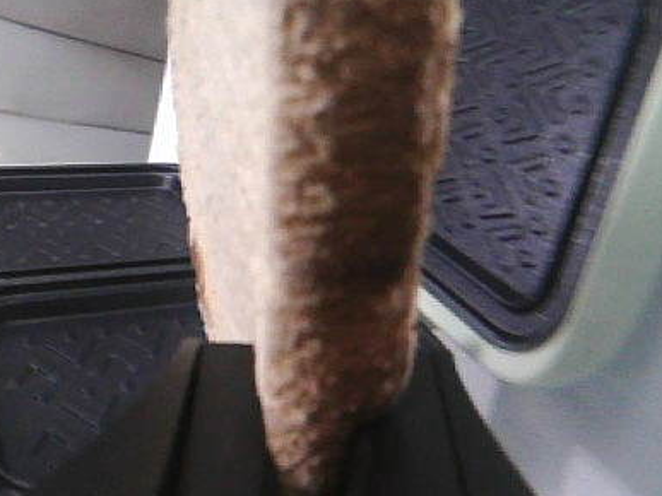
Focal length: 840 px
1. The surface at column 81, row 137 — depth?
A: 62.7 centimetres B: 257.3 centimetres C: 127.1 centimetres
C
2. So how far is the surface at column 204, row 291 from the surface at column 580, row 390?
A: 19.4 centimetres B: 28.4 centimetres
A
3. Depth reading at the surface at column 495, row 351?
A: 27.7 centimetres B: 60.2 centimetres C: 131.1 centimetres
A
4. What's the distance from my viewpoint to the surface at column 493, row 288?
A: 13.5 centimetres B: 28.1 centimetres
B
